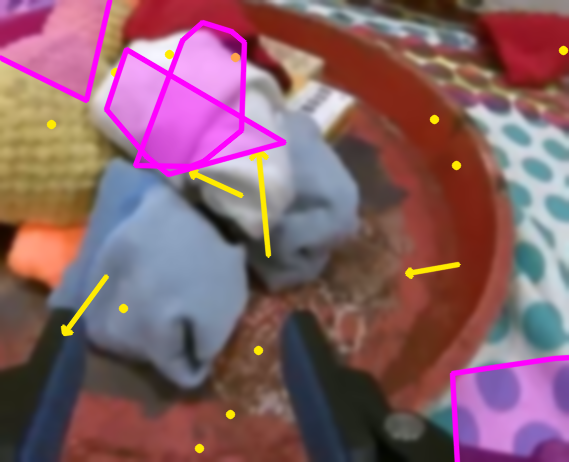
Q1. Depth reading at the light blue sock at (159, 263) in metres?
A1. Approximately 0.177 m.

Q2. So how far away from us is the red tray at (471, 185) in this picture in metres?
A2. Approximately 0.267 m.

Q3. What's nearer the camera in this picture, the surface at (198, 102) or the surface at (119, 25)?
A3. The surface at (198, 102).

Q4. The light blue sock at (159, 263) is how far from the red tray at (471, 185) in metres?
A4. Approximately 0.168 m.

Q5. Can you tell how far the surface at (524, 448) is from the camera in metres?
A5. Approximately 0.194 m.

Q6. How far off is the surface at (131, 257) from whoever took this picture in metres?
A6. Approximately 0.179 m.

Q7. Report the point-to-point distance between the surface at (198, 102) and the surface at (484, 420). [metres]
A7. Approximately 0.167 m.

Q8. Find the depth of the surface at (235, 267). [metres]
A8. Approximately 0.187 m.

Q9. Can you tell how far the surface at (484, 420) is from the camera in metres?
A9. Approximately 0.201 m.

